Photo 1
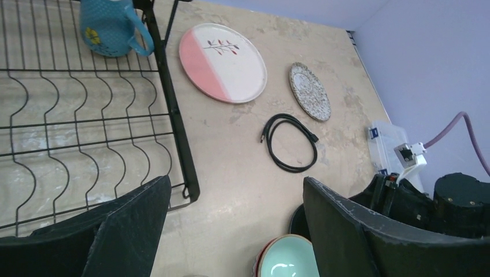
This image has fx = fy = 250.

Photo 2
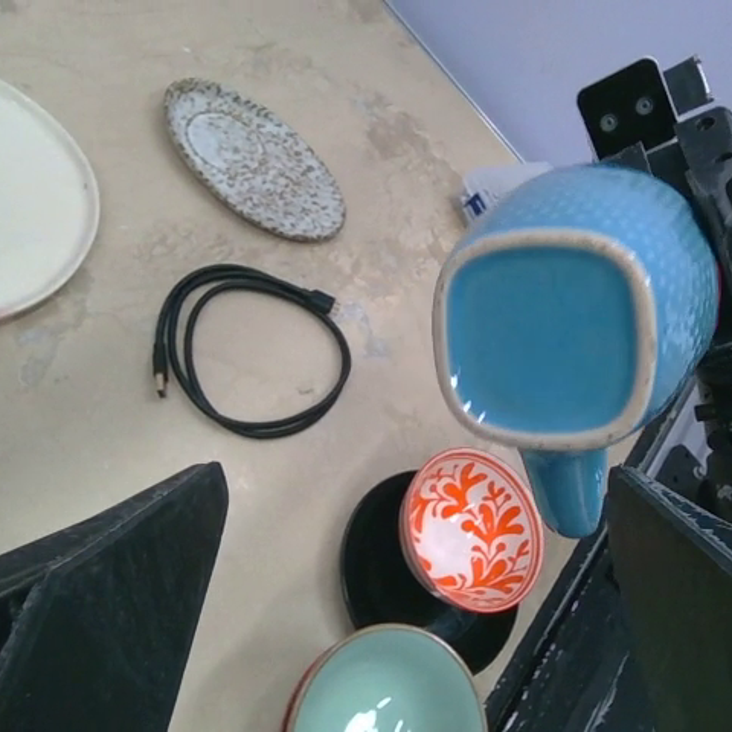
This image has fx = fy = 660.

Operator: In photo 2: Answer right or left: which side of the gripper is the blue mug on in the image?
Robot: right
